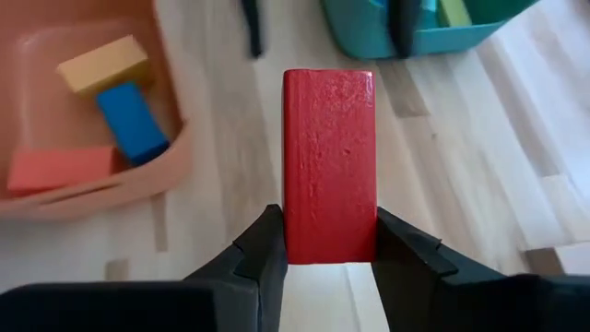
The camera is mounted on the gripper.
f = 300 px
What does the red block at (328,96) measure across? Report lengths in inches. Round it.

Best guess: 1 in.

